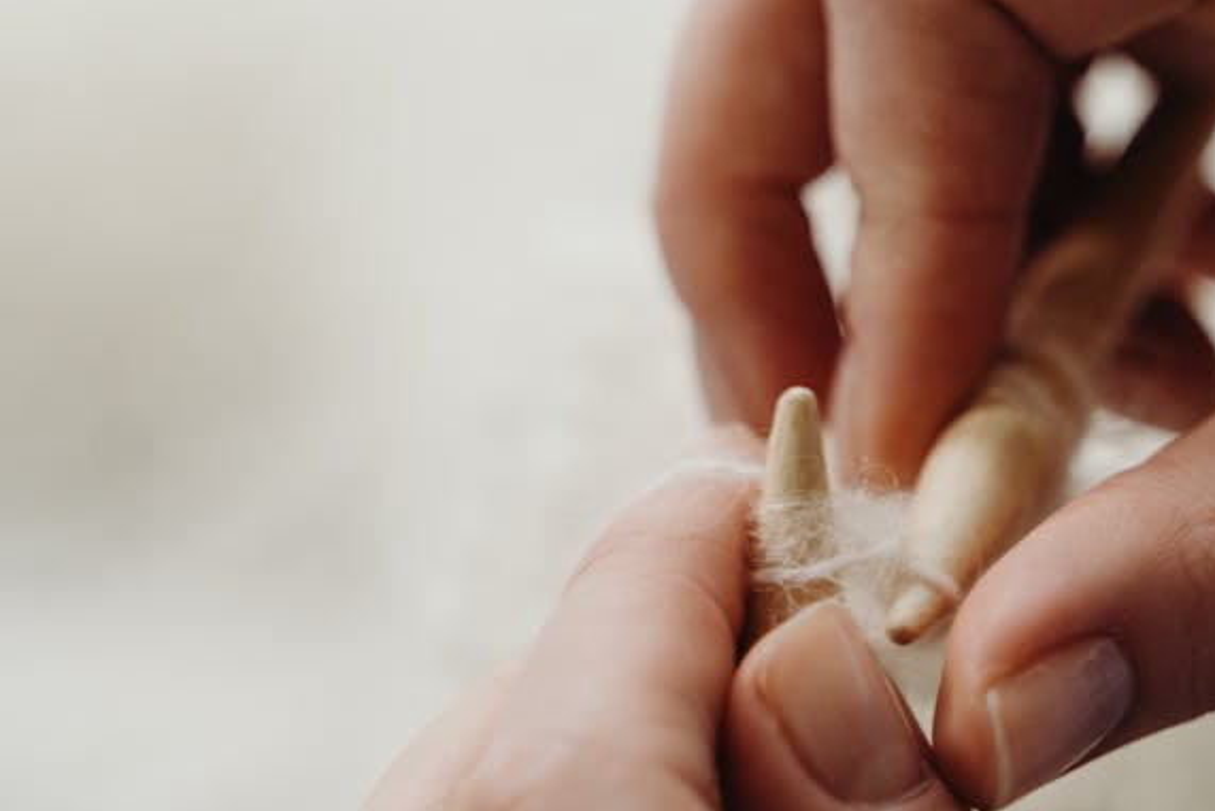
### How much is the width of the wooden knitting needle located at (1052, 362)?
0.009 metres.

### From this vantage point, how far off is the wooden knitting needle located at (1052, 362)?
0.249 metres.

